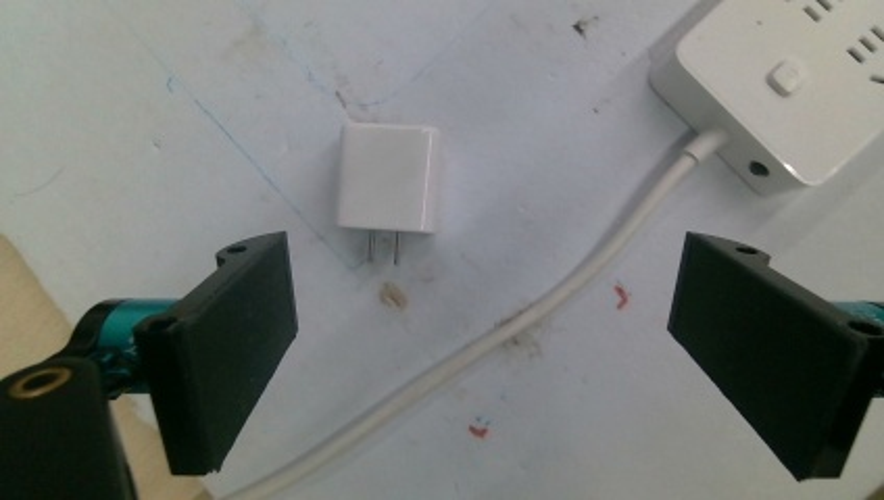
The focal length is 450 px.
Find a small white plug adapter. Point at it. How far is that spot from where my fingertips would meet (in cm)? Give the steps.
Where the fingertips would meet: pixel (483, 275), depth ≈ 11.2 cm
Small white plug adapter: pixel (390, 182), depth ≈ 20.6 cm
Forward = object depth - fingertip depth = 20.6 - 11.2 = 9.4 cm
Right of the fingertips ≈ -3.3 cm
Down from the fingertips ≈ -3.7 cm
Total distance = sqrt(forward^2 + right^2 + down^2) = sqrt(9.4^2 + (-3.3)^2 + (-3.7)^2) = 10.6 cm
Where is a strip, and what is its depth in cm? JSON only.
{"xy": [793, 94], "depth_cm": 19.0}
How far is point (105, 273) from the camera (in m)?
0.24
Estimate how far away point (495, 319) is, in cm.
22.5
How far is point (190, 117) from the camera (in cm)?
24.3
